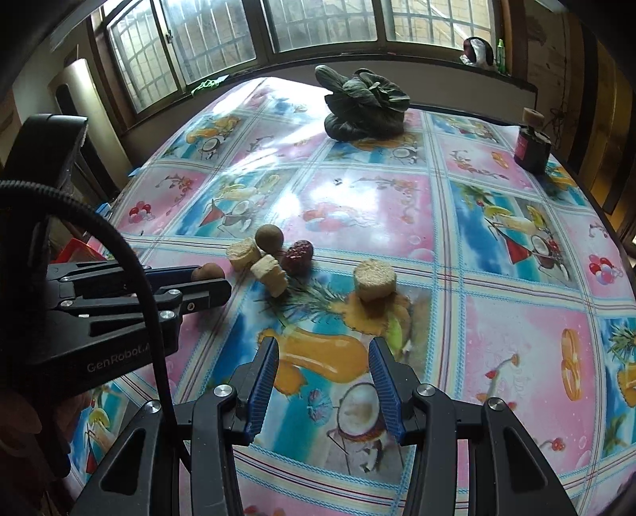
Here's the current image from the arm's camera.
> If I'm looking through this camera, how far away is pixel (196, 322)?
[a] 24.0 centimetres
[b] 16.7 centimetres
[b] 16.7 centimetres
> Between pixel (156, 178) and pixel (208, 270), how far is it?
[a] 13.1 centimetres
[b] 28.3 centimetres
[c] 19.2 centimetres
[b] 28.3 centimetres
> Which is closest to the camera between pixel (168, 117) and pixel (156, 178)?
[a] pixel (156, 178)
[b] pixel (168, 117)
[a] pixel (156, 178)
